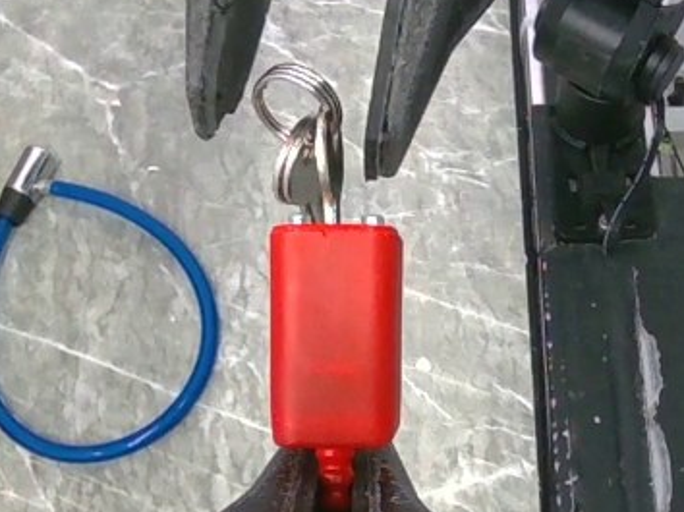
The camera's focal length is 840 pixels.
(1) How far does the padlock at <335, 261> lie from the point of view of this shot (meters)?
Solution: 0.112 m
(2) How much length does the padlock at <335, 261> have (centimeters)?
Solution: 3.0 cm
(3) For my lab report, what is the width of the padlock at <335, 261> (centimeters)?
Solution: 1.8 cm
